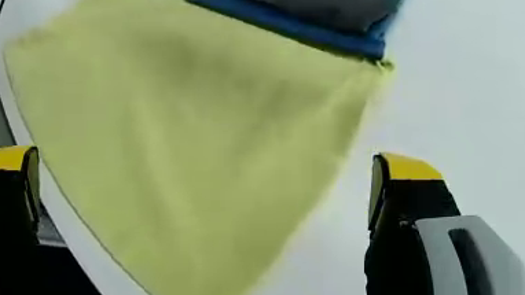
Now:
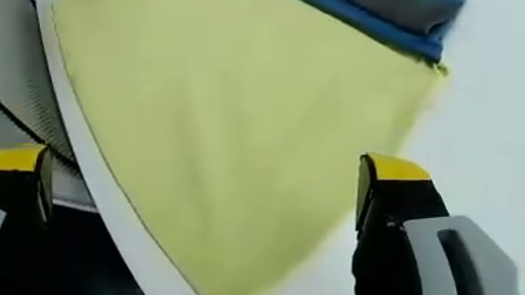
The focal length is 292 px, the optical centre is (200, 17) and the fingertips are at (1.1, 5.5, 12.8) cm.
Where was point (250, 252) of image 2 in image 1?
[214, 265]
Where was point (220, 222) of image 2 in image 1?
[181, 239]
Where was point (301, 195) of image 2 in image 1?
[256, 204]
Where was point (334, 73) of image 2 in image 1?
[274, 85]
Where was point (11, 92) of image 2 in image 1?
out of view
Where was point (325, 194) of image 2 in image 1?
[279, 200]
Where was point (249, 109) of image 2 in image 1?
[195, 129]
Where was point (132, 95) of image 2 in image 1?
[82, 130]
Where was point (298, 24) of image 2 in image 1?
[237, 41]
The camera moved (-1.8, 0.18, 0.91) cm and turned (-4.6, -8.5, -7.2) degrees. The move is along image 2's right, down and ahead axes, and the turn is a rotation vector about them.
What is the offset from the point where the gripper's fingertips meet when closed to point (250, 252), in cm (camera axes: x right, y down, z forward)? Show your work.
Match in image 1: (214, 265)
Lens distortion: too large to triangulate
Depth by eye ≈ 11.8 cm
Right of the camera ≈ 2.7 cm
Down from the camera ≈ 12.7 cm
Offset = (right, down, depth) - fingertips = (2.7, 12.7, 11.8) - (1.1, 5.5, 12.8) = (1.6, 7.2, -1.0) cm
Between the fingers? no
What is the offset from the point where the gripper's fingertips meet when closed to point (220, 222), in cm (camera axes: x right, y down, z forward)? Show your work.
Match in image 1: (181, 239)
Lens distortion: too large to triangulate
Depth by eye ≈ 13.5 cm
Right of the camera ≈ 1.2 cm
Down from the camera ≈ 11.6 cm
Offset = (right, down, depth) - fingertips = (1.2, 11.6, 13.5) - (1.1, 5.5, 12.8) = (0.1, 6.1, 0.7) cm
Between the fingers? no
